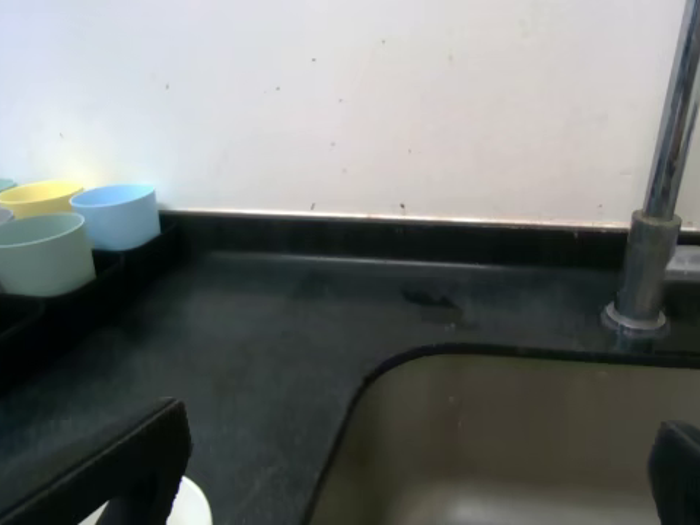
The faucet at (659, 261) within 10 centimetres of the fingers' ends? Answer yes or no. no
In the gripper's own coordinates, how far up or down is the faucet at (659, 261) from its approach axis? down 9.8 centimetres
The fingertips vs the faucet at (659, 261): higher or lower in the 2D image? lower
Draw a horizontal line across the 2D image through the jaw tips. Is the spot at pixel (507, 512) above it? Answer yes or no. no
